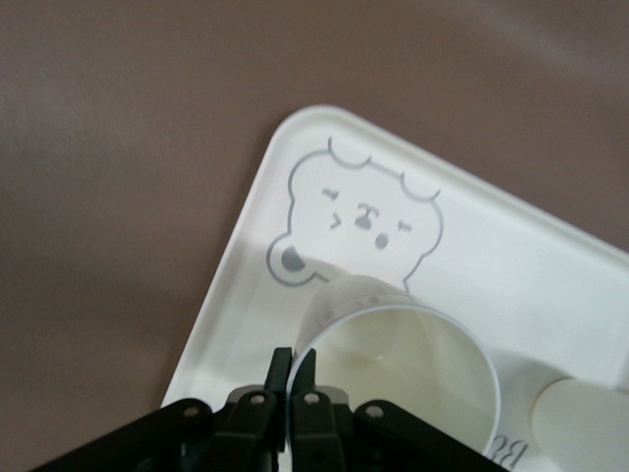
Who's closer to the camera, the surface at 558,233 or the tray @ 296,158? The tray @ 296,158.
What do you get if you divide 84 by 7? 84 divided by 7 is 12.
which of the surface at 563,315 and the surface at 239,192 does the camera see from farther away The surface at 563,315.
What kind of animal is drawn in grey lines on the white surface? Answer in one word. Bear
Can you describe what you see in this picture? My black gripper is at the rim of a white cup on a white tray with a cartoon bear drawing, set on a brown surface, with another pale round object at the lower right.
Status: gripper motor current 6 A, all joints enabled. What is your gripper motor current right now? My gripper motor current is 6 A.
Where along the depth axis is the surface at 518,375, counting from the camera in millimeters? 261 millimeters.
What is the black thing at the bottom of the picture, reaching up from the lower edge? My gripper
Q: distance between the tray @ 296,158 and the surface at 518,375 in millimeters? 210 millimeters.
